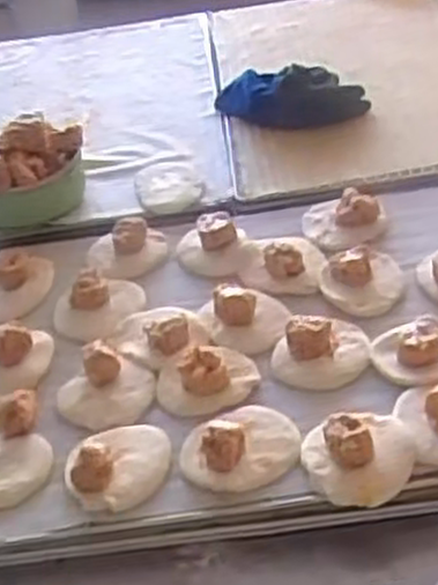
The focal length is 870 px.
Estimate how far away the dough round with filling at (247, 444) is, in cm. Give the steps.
Edges: (182, 476), (298, 428)
Actual span ≈ 10.4 cm
Span in pixels = √((298 - 182)² + (476 - 428)²) = 126 px
Distance = focal length × actual span / span in pixels = 870 × 10.4 / 126 = 71.8 cm
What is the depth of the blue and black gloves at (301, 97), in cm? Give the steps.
Edges: (215, 101), (369, 101)
Actual span ≈ 20.9 cm
Span in pixels = 369 - 215 = 154 px
Distance = focal length × actual span / span in pixels = 870 × 20.9 / 154 = 118.1 cm
